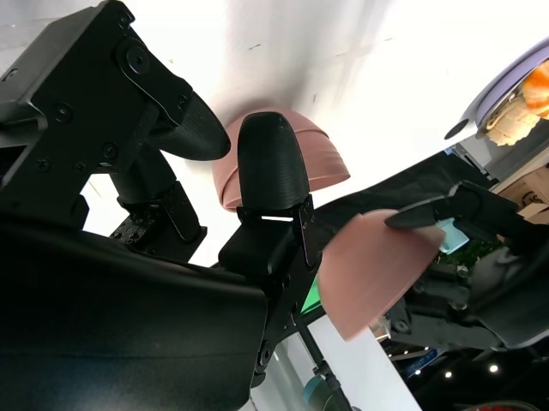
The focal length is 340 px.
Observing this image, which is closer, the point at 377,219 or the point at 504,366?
the point at 377,219

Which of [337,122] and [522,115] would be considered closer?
[337,122]

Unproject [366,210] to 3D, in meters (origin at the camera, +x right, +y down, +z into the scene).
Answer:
(0.240, 0.006, 0.906)

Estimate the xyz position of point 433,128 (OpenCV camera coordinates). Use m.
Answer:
(0.297, -0.150, 0.638)

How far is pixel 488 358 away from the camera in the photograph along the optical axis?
463.8cm

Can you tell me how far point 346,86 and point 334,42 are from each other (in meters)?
0.073

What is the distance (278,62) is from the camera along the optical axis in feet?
0.936

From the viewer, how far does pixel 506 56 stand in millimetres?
540

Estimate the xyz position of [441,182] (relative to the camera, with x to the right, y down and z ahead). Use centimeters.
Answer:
(47.6, -7.3, 97.5)

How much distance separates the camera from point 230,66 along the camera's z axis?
26.0 cm

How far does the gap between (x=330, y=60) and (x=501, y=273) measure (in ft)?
0.754

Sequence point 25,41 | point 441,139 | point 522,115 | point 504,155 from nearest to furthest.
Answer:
1. point 25,41
2. point 522,115
3. point 441,139
4. point 504,155

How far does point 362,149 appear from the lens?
0.535 meters

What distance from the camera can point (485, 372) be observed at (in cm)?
464.6

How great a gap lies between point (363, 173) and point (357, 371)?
5.080 ft

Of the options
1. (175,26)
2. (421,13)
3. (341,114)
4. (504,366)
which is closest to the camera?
(175,26)

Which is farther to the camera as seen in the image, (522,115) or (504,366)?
(504,366)

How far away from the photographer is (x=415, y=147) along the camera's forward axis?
674mm

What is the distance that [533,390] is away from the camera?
4152 millimetres

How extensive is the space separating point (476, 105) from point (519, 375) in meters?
5.191

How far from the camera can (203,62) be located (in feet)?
0.799

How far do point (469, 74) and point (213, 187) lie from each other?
1.440ft

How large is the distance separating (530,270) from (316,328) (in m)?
1.787
